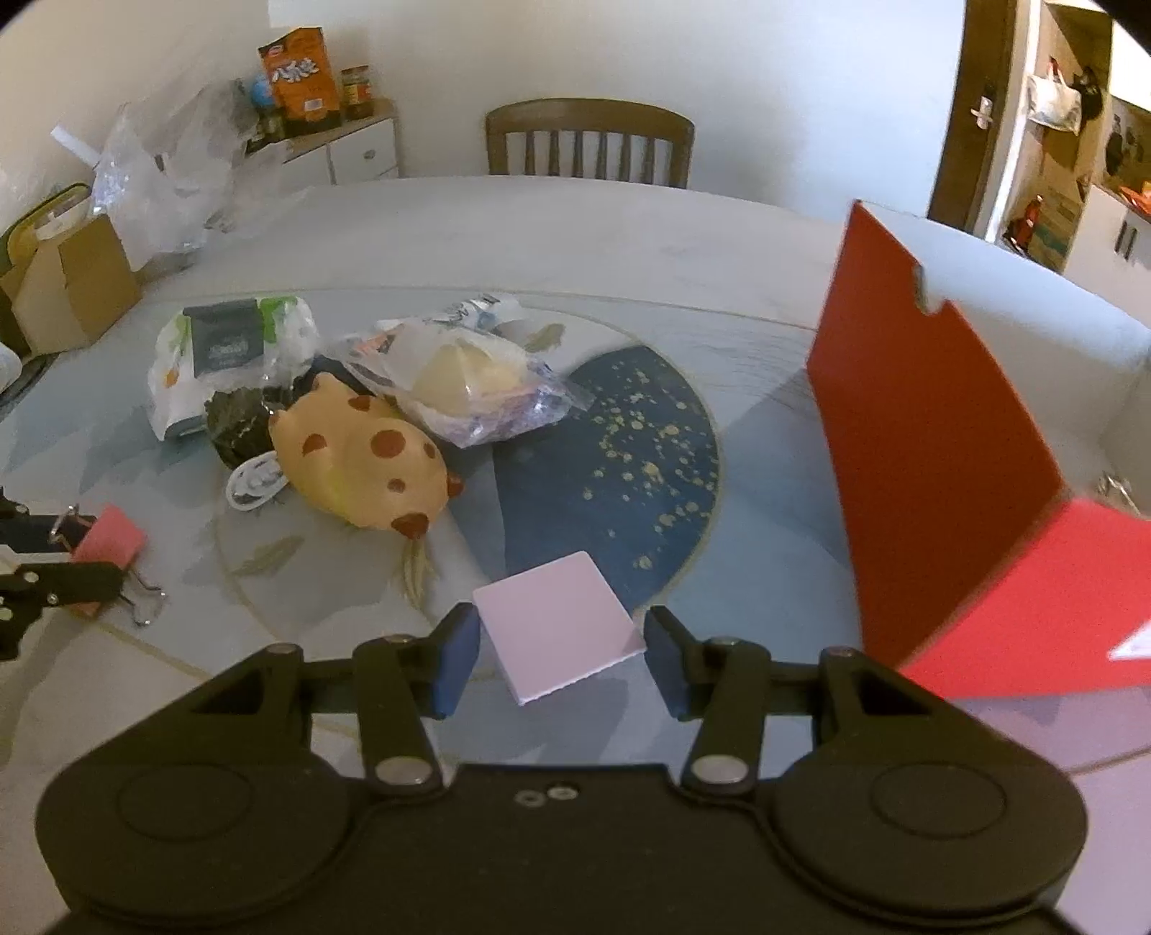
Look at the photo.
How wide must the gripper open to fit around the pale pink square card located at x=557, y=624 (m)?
~0.037 metres

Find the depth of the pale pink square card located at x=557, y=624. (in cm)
~14.5 centimetres

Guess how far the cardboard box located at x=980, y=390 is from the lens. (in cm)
~12.0 centimetres

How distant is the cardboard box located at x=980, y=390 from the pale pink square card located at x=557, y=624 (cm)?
~14.2 centimetres

